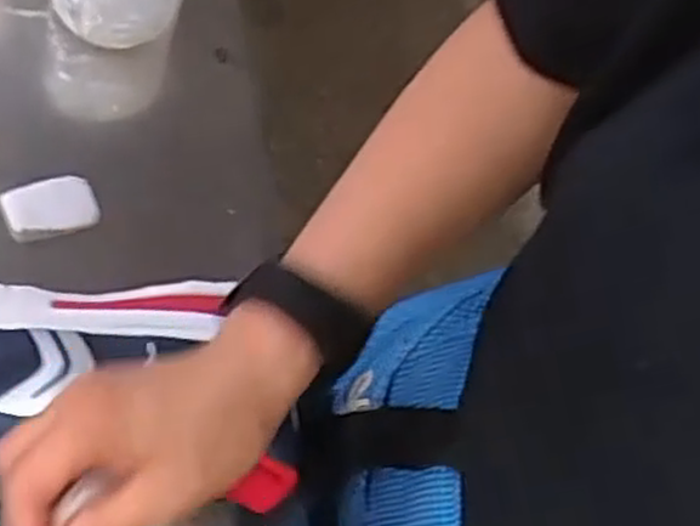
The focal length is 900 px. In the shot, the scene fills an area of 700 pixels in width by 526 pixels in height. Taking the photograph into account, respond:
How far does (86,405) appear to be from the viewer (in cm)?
33.1

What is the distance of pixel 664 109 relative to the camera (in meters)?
0.313

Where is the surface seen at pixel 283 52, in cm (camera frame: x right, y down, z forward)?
(-12.3, -34.6, 154.9)

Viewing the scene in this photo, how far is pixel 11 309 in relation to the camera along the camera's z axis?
1.413ft

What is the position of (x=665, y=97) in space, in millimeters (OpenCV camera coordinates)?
(90, -49, 316)

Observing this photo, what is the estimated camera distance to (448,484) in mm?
405

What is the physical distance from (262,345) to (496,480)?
0.343ft

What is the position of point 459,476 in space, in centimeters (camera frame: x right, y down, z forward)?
(4.2, 9.1, 40.1)

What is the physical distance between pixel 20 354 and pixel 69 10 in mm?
269

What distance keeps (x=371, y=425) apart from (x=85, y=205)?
8.91 inches

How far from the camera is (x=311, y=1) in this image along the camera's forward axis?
158.8 cm

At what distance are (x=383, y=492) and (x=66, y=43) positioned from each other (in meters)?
0.377

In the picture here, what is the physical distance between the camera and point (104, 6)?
576 millimetres

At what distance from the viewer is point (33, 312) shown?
0.437 m

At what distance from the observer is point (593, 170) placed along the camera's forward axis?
13.37 inches

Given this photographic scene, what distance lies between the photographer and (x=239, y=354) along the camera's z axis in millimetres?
348

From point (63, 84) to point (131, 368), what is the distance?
35.1cm
